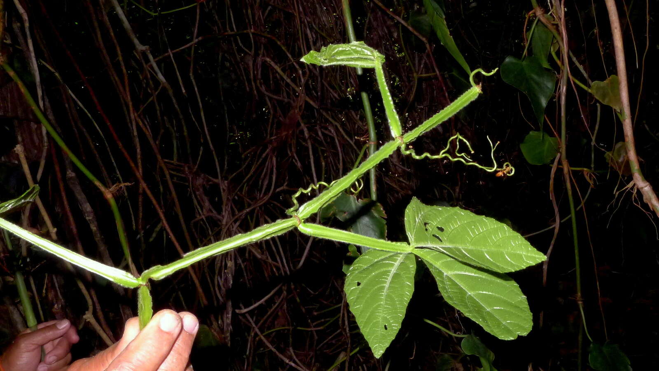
A string stretched from the green leaflet at (468,238) to the green vine stem at (352,238) would measure 9.1 centimetres.
A string stretched from the small leaf at stem tip at (345,55) to the spot at (379,273) would measure 15.9 centimetres.
A string stretched from the spot at (475,275) to the spot at (370,297) would measure 7.2 centimetres.
The small leaf at stem tip at (345,55) appears at a camera distance of 34.4 centimetres.
Of the green vine stem at (352,238) and the green leaflet at (468,238), the one in front from the camera's view is the green vine stem.
